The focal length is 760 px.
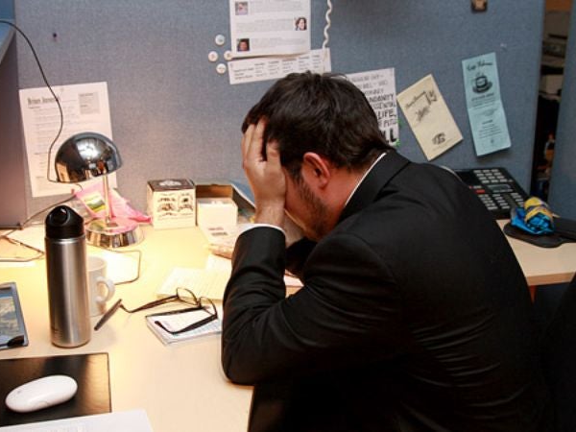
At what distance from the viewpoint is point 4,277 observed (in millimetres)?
1547

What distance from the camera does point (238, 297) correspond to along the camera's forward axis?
1235 mm

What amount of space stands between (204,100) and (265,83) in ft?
0.53

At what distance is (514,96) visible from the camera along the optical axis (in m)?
2.12

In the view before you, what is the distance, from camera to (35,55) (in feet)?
5.70

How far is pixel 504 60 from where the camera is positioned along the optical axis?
2.08 meters

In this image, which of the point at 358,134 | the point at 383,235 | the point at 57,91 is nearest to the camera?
the point at 383,235

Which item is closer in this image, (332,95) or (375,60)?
(332,95)

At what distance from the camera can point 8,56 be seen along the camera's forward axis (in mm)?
1719

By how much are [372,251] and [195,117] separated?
0.97 meters

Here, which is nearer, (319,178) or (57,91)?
(319,178)

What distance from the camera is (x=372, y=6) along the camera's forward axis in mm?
1932

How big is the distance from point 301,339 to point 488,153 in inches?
48.9

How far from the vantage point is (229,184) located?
1.92 metres

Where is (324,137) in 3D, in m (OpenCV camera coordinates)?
(0.06, -0.13, 1.23)

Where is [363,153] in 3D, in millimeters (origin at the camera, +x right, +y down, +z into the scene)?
(123, -103, 1237)

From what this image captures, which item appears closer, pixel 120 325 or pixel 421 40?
pixel 120 325

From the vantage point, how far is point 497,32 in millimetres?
2047

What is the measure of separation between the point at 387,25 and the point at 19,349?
1.22 m

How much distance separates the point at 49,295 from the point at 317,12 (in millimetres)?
1021

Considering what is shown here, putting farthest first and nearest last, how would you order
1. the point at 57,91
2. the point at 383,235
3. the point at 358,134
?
the point at 57,91, the point at 358,134, the point at 383,235

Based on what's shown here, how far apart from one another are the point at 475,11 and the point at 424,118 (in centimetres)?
31

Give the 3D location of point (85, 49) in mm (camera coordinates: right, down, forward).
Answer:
(-472, -389, 1767)
